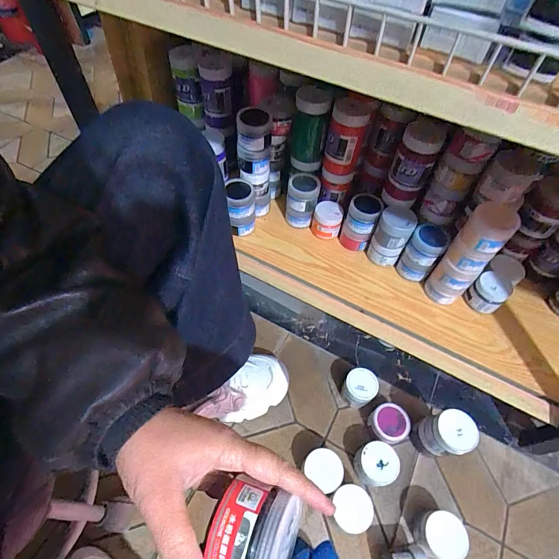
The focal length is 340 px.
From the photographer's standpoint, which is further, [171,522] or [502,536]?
[502,536]

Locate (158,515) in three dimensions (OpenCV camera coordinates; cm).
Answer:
(-7.2, 14.0, 20.4)

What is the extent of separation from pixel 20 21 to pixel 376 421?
1878 millimetres

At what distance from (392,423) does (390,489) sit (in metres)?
0.10

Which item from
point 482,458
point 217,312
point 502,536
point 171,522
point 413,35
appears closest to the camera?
point 171,522

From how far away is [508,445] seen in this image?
1.959 ft

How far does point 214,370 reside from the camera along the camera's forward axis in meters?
0.48

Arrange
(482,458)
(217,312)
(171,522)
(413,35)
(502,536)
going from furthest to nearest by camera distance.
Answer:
(482,458)
(502,536)
(217,312)
(413,35)
(171,522)

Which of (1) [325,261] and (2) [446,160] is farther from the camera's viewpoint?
(1) [325,261]

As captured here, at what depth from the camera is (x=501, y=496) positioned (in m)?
0.55

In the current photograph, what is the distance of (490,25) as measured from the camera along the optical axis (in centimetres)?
26.3

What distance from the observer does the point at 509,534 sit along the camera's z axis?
1.715 ft

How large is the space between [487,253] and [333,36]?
1.185 ft

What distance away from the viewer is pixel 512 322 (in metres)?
0.60

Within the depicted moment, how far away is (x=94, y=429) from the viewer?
218 millimetres

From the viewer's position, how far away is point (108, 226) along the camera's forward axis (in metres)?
0.31

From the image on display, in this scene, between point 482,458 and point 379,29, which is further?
point 482,458

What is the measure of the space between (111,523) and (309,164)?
2.146 feet

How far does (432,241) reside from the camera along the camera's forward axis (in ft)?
1.84

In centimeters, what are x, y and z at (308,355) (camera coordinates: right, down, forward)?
(5.7, 15.0, 68.2)

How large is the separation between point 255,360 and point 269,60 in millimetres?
446

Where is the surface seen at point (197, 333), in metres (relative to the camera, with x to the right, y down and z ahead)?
(-0.107, 0.071, 0.448)

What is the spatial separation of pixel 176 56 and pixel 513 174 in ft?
1.96
